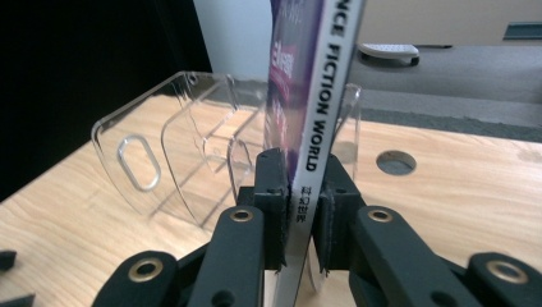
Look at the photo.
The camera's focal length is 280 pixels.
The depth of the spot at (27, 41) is 1148 millimetres.
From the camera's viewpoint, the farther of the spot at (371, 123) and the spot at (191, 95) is the spot at (371, 123).
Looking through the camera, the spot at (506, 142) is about 361 millimetres away.
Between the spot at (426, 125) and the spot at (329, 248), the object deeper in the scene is the spot at (426, 125).
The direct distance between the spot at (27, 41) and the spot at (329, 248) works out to 1563 millimetres.
